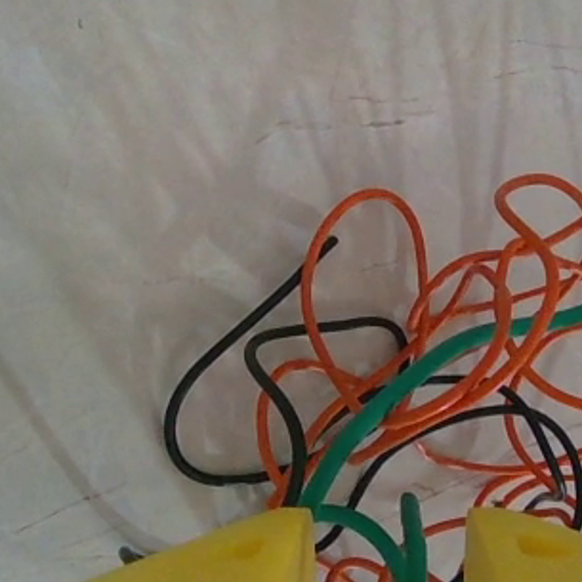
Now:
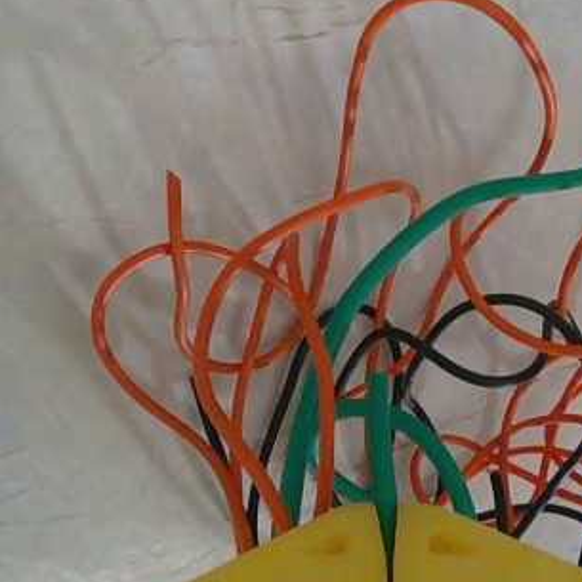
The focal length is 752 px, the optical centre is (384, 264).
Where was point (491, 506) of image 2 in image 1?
hidden
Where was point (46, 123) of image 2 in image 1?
[172, 191]
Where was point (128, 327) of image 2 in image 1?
[221, 377]
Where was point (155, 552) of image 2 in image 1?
out of view
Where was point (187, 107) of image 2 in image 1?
[287, 182]
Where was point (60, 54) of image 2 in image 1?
[189, 131]
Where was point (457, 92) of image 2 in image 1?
[502, 177]
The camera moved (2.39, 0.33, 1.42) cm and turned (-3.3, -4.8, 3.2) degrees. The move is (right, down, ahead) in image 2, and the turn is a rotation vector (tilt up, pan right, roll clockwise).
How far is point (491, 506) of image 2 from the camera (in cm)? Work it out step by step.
Match in image 1: hidden, so can't triangulate
Depth ≈ 16.4 cm
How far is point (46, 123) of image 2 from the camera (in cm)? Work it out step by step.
Match in image 1: (172, 191)
Lens distortion: small
With the camera's turn undone = (172, 191) rotated by (3.3, 4.8, -3.2) degrees = (233, 159)
Disparity in x = 233 − 46 = 187 px
Pixels from centre = 233 − 384 = -151 px
Depth = (focal length × move right − pixels from centre × move ahead) / disparity = (752 × 2.39 − (-151) × 1.42) / 187 = (1797.28 − (-214.42)) / 187 = 2011.7 / 187 = 10.8 cm
